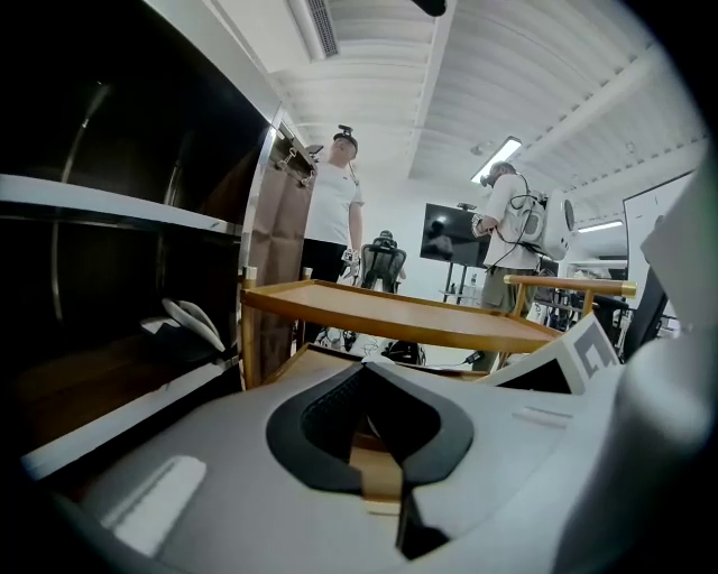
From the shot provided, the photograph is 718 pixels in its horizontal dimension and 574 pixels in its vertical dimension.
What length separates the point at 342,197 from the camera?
3.267 feet

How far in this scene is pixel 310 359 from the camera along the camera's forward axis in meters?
0.458

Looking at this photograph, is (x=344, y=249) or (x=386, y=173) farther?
(x=386, y=173)

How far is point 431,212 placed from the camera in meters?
1.944

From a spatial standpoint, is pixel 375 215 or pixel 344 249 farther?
pixel 375 215

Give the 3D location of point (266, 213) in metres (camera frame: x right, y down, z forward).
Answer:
(-0.245, -0.183, 0.396)

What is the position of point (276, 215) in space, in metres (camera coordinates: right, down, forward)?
(-0.238, -0.192, 0.439)

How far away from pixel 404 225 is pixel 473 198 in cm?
168.7

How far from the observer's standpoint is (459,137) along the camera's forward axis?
5.908ft

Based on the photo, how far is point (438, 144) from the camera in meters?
2.088

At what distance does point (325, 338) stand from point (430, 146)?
3.144 metres

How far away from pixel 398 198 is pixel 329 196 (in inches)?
103.77

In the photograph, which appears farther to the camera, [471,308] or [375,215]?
[375,215]

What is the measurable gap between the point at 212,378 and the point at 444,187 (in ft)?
13.317

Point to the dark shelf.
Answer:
(125, 214)

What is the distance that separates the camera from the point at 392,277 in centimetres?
190.4

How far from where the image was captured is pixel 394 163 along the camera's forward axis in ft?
9.372

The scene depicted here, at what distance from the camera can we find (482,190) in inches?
111.99
